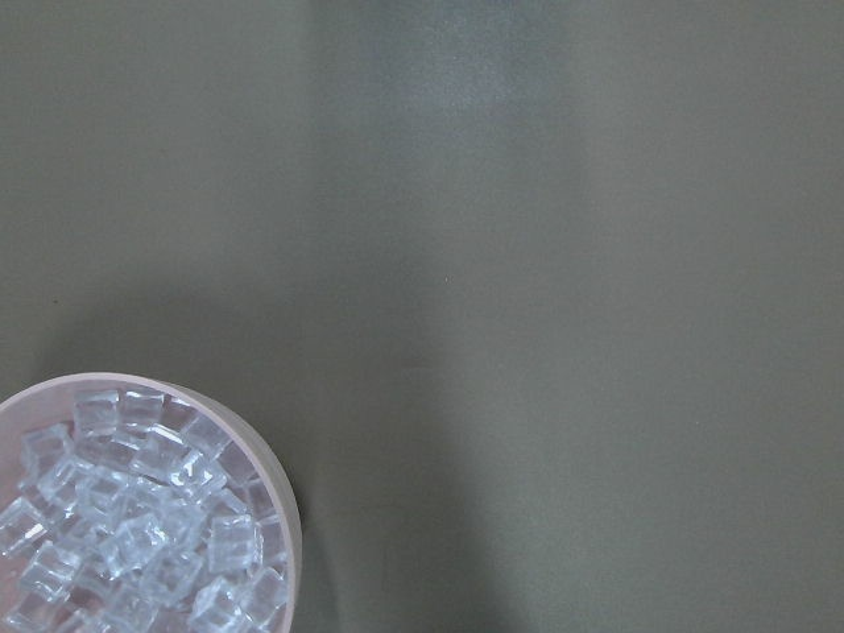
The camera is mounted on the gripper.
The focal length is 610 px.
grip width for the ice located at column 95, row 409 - 2.6 cm
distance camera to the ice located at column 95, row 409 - 34.2 cm
